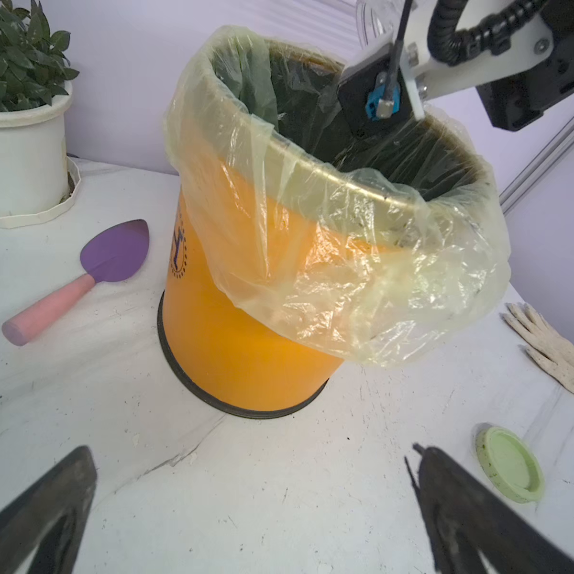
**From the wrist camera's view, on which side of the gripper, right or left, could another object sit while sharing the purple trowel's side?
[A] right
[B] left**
[B] left

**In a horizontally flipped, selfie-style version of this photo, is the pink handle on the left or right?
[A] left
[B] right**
[B] right

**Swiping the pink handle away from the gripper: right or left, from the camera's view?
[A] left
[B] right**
[A] left

